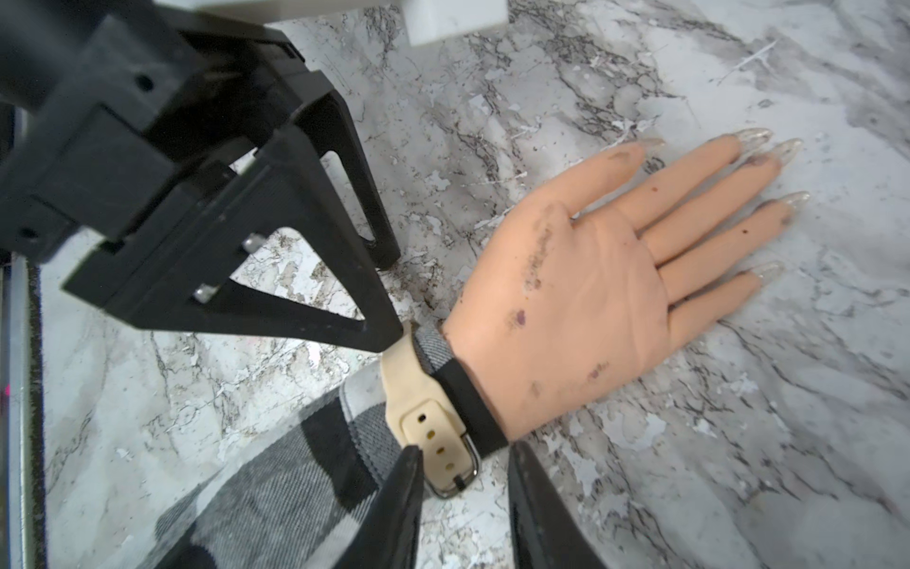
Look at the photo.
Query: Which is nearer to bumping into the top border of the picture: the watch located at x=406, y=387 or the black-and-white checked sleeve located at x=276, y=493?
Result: The watch.
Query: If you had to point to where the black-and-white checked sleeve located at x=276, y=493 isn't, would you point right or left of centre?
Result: Right.
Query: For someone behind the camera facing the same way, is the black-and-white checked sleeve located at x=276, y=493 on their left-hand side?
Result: Yes.
